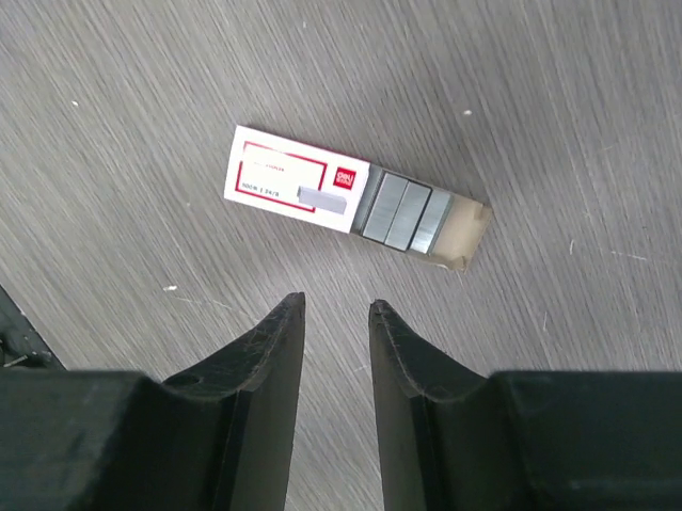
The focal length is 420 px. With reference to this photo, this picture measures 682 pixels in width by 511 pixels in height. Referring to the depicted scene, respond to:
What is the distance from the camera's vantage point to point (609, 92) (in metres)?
0.206

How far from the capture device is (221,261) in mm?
244

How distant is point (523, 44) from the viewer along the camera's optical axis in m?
0.200

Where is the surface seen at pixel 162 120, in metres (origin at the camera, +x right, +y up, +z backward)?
(-0.094, 0.071, -0.219)

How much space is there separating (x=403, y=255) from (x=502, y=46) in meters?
0.116

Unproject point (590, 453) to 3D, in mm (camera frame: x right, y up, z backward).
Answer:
(18, -14, -30)

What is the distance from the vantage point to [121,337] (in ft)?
0.863

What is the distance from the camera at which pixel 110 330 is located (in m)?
0.262

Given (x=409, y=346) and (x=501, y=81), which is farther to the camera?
(x=501, y=81)

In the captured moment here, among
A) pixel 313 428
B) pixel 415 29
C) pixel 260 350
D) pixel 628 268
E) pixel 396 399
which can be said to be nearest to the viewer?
pixel 396 399

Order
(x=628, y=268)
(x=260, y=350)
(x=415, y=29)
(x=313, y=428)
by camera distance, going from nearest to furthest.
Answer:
(x=260, y=350)
(x=415, y=29)
(x=628, y=268)
(x=313, y=428)

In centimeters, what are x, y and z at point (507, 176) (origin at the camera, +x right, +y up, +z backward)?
(8.9, 4.2, -22.1)

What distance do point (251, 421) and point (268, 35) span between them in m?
0.195

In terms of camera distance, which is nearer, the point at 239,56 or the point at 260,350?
the point at 260,350

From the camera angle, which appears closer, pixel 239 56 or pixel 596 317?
pixel 239 56

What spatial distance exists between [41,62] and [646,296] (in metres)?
0.354

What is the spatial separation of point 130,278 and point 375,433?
0.185 m

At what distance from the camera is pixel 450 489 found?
4.9cm

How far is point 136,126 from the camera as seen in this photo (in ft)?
0.724

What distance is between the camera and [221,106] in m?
0.216

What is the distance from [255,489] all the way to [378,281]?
177 millimetres

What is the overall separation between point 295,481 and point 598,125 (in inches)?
11.54

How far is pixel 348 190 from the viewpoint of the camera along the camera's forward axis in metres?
0.216
